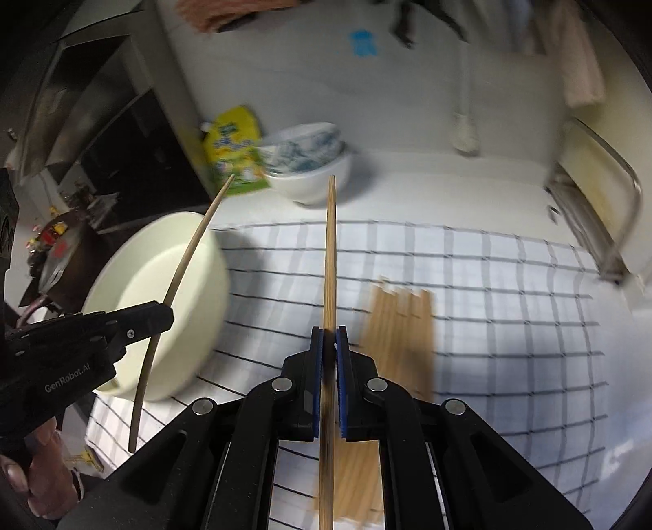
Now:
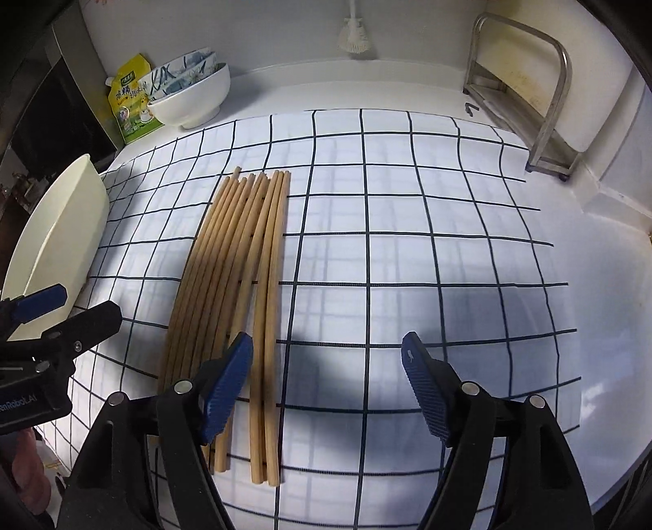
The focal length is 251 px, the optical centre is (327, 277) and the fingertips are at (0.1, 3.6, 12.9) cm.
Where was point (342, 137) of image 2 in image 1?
[470, 260]
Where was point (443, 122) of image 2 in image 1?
[544, 251]
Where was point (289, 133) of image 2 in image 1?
[426, 248]
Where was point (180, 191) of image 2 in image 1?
[320, 287]
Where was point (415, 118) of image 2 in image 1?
[522, 245]
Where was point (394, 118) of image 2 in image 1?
[508, 245]
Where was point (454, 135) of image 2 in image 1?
[551, 264]
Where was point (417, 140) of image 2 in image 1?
[524, 268]
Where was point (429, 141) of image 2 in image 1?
[532, 269]
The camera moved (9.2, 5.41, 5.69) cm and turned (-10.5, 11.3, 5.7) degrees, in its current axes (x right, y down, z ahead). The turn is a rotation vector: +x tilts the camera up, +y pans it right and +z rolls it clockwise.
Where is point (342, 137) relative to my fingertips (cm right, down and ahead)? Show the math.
Same point in image 1: (470, 260)
Lens distortion: too large to triangulate
Estimated depth ~ 21.7 cm
Right of the camera ~ 1.4 cm
Down from the camera ~ -13.7 cm
Offset = (right, down, depth) - fingertips = (1.4, -13.7, 21.7) - (0.1, 3.6, 12.9) = (1.3, -17.3, 8.8) cm
Between the fingers? no
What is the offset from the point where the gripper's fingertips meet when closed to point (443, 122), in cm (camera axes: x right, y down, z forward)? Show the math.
Same point in image 1: (544, 251)
Lens distortion: too large to triangulate
Estimated depth ~ 19.0 cm
Right of the camera ~ 11.2 cm
Down from the camera ~ -15.1 cm
Offset = (right, down, depth) - fingertips = (11.2, -15.1, 19.0) - (0.1, 3.6, 12.9) = (11.1, -18.7, 6.1) cm
Between the fingers? no
